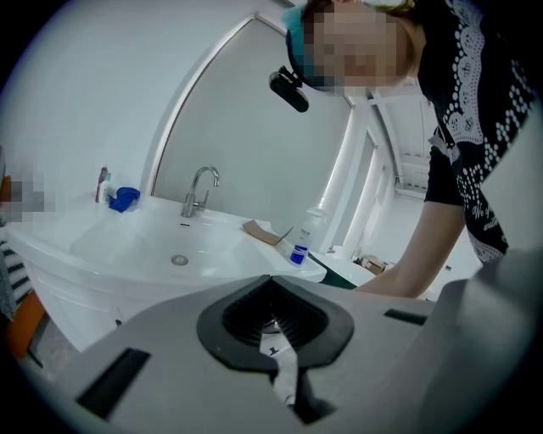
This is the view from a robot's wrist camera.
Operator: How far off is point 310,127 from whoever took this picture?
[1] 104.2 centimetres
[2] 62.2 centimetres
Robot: [1] 104.2 centimetres
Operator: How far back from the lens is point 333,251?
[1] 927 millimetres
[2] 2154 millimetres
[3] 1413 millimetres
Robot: [2] 2154 millimetres
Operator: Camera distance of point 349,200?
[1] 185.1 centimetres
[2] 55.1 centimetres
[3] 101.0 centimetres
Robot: [1] 185.1 centimetres
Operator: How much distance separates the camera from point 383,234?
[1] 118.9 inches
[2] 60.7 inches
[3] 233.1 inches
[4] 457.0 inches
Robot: [1] 118.9 inches
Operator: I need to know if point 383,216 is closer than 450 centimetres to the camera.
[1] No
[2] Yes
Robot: [2] Yes
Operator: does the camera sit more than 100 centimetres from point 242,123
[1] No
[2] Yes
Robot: [1] No
